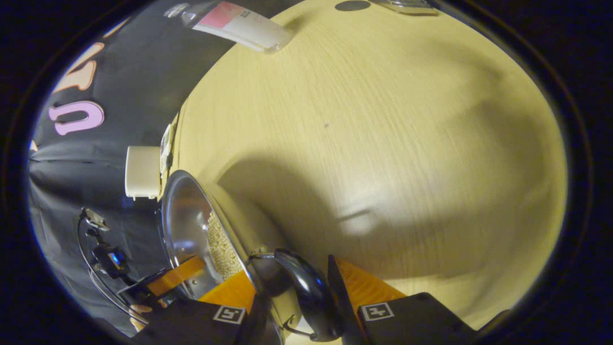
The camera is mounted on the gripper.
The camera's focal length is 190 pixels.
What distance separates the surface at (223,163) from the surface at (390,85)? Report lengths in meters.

Approximately 0.247 meters

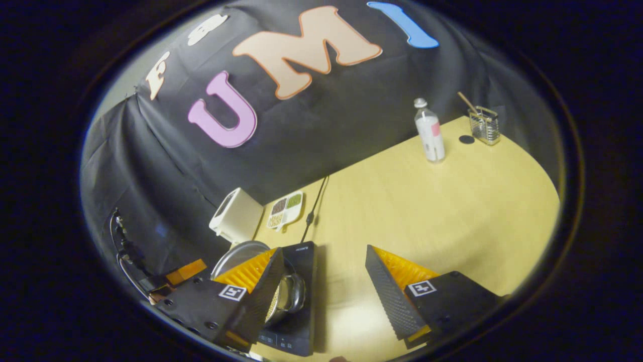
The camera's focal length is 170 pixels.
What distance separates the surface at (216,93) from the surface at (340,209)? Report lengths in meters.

Approximately 0.638 meters

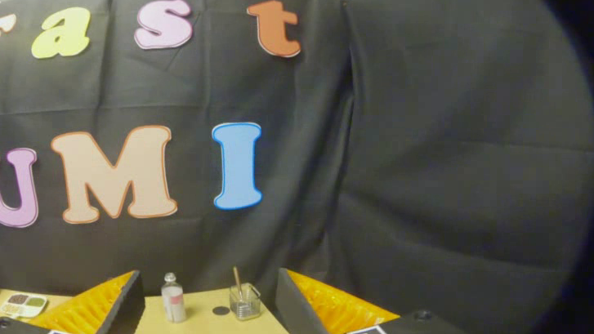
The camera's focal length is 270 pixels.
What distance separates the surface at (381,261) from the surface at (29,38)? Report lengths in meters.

Approximately 1.561 meters

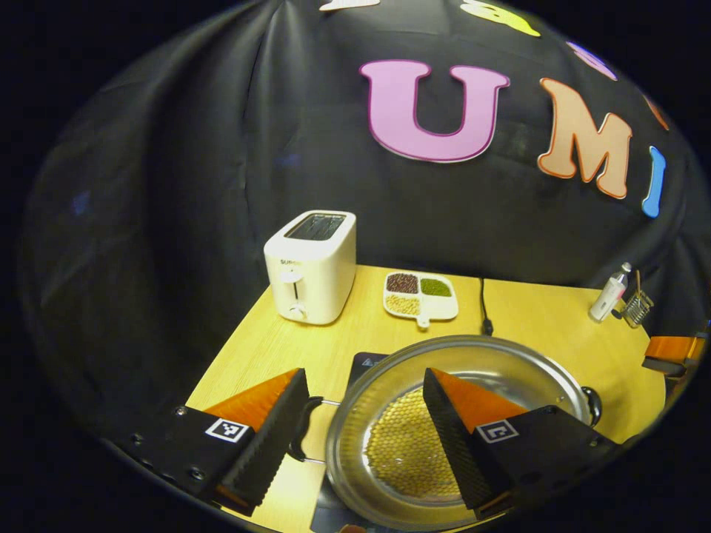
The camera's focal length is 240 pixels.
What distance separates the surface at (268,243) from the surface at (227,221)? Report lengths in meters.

Approximately 0.282 meters

